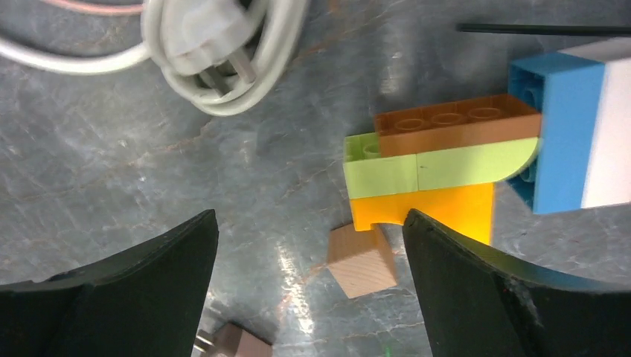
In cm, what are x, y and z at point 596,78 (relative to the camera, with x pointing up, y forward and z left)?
(3.6, 11.5, -10.2)

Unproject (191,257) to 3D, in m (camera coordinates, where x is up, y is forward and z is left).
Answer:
(-0.028, 0.116, 0.044)

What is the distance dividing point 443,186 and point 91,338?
13.0 centimetres

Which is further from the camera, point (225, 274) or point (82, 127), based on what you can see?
point (225, 274)

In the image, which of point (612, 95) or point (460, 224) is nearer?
point (612, 95)

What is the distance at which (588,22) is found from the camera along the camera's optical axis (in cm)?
13.3

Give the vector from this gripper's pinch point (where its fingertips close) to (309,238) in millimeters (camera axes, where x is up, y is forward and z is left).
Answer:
(-20, 54, 1)

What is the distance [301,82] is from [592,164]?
0.424ft

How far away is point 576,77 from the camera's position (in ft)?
0.380

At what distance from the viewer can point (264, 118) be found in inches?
6.63

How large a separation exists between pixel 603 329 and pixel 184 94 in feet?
0.527

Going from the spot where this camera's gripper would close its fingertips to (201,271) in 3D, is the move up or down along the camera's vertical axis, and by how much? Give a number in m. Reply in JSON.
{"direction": "down", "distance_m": 0.019}

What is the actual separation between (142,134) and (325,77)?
108mm

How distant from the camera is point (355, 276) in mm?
176

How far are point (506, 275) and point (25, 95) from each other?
238 mm

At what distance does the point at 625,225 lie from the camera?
177 millimetres

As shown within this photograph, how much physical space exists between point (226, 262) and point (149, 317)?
0.138 meters

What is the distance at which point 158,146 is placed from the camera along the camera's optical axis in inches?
7.22

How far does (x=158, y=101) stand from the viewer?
0.558 ft

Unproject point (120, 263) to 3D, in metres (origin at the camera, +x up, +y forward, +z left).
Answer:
(-0.022, 0.085, 0.052)

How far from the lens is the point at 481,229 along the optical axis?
0.492 ft

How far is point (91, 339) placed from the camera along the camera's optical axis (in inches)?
2.56

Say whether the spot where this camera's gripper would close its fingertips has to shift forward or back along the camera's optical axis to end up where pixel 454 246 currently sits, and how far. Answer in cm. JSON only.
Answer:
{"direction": "back", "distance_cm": 5.1}

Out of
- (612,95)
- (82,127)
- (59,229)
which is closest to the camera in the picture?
(612,95)

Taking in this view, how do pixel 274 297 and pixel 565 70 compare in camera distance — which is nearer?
pixel 565 70

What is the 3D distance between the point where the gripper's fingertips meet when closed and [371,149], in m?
0.042

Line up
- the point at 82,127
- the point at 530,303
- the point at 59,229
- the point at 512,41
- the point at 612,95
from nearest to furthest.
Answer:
the point at 530,303 < the point at 612,95 < the point at 512,41 < the point at 82,127 < the point at 59,229
